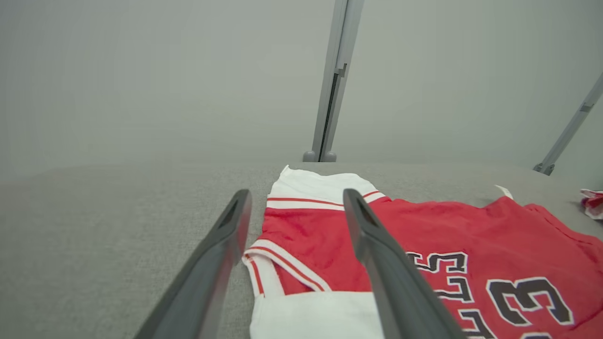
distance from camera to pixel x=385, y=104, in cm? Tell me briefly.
Along the camera's viewing axis, pixel x=385, y=104 is 70.7 cm out.
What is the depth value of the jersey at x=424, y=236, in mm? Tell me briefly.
Measured from the camera, the jersey at x=424, y=236 is 251 mm away.
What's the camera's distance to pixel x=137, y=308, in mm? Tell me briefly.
Along the camera's viewing axis, pixel x=137, y=308 is 166 mm out.
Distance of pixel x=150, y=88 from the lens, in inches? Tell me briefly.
Pixel x=150, y=88 appears at a camera distance of 22.1 in.
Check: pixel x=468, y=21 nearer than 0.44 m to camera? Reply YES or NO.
NO
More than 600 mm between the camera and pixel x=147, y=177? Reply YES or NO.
NO
